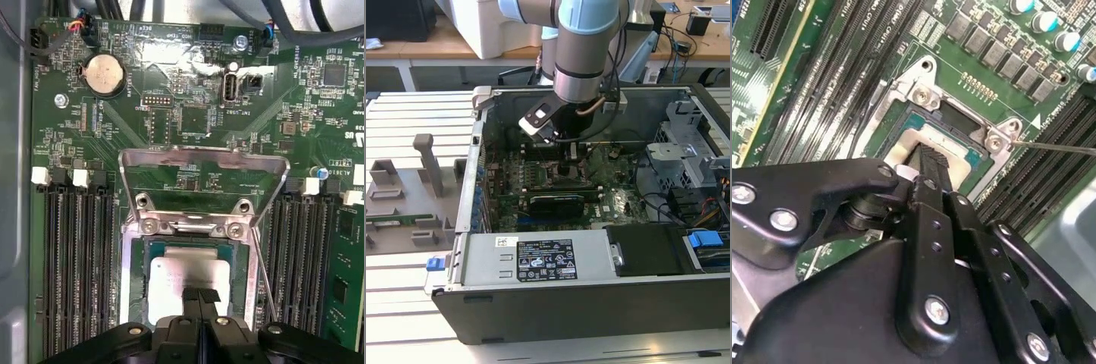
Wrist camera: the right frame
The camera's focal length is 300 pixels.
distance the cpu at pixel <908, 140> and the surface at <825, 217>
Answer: 7.2 cm
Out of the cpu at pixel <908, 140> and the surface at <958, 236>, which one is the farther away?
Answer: the cpu at pixel <908, 140>
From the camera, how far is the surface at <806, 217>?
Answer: 7.5 cm
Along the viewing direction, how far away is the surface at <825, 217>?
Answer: 9.6 cm
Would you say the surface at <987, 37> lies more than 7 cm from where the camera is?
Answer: yes
